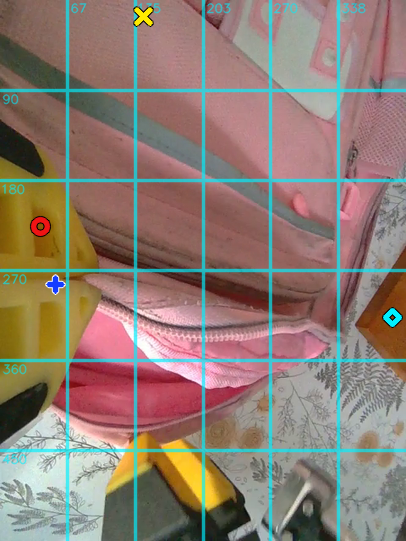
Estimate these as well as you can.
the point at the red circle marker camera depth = 7.4 centimetres
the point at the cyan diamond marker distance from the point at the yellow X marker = 37.0 centimetres
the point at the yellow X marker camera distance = 17.6 centimetres
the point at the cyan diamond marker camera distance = 37.4 centimetres
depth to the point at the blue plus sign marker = 6.8 centimetres
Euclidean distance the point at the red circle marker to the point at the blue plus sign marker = 1.5 centimetres
